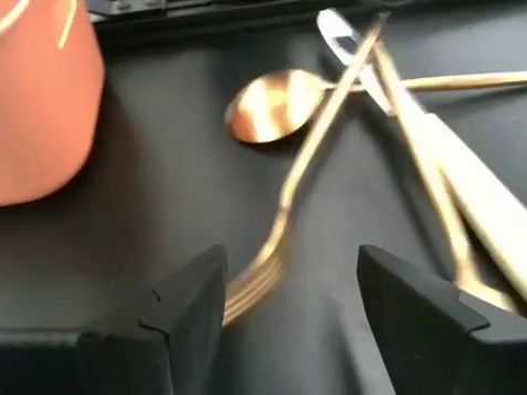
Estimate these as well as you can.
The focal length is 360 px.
hmm, the slim gold utensil at x=258, y=279... left of my hand or right? Looks like left.
In the camera on the hand, the slim gold utensil at x=258, y=279 is how much up or down from the gripper center line? Offset is 0.019 meters down.
How much more forward travel do the fingers need to be level with the slim gold utensil at x=258, y=279? Roughly 0.017 meters ahead of the tips.
